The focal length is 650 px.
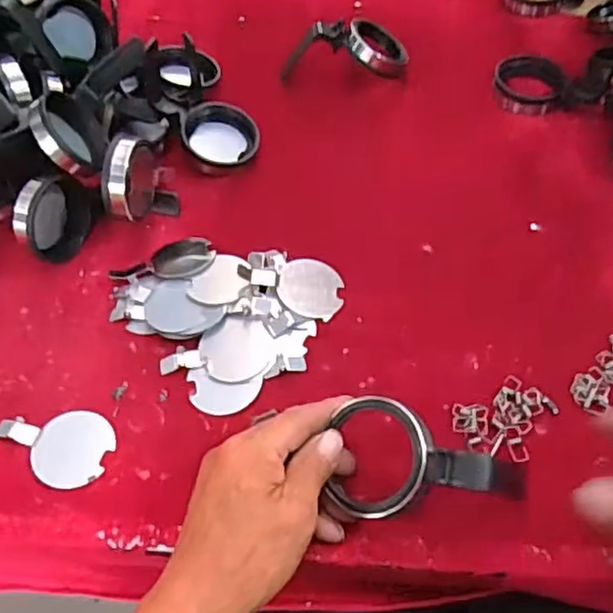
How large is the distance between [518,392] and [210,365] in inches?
8.63

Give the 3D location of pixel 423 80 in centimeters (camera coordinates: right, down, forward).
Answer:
(12.0, -23.2, 66.5)

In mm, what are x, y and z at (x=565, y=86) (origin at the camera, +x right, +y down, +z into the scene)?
(246, -209, 615)

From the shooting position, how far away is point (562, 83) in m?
0.62

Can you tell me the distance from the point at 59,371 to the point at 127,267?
10.3cm

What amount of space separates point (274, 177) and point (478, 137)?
19.7 centimetres

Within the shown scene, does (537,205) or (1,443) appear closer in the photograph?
(1,443)

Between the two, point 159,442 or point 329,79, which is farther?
point 329,79

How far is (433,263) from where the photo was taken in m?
0.53

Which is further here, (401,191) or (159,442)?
(401,191)

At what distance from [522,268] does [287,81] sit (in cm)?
31.3

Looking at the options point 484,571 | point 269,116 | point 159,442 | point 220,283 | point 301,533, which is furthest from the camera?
point 269,116

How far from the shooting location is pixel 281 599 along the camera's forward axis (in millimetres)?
445

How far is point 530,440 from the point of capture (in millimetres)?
434

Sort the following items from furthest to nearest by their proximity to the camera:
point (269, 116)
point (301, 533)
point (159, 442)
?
point (269, 116), point (159, 442), point (301, 533)

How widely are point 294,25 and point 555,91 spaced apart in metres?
0.30

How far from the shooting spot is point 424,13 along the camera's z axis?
730 millimetres

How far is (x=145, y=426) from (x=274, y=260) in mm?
164

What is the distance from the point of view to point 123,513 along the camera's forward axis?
0.41 meters

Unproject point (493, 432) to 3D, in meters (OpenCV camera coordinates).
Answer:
(0.127, 0.085, 0.440)

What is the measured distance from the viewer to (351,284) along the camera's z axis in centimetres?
51.8

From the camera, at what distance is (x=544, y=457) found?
428 millimetres

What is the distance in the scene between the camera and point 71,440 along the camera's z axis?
1.443 feet
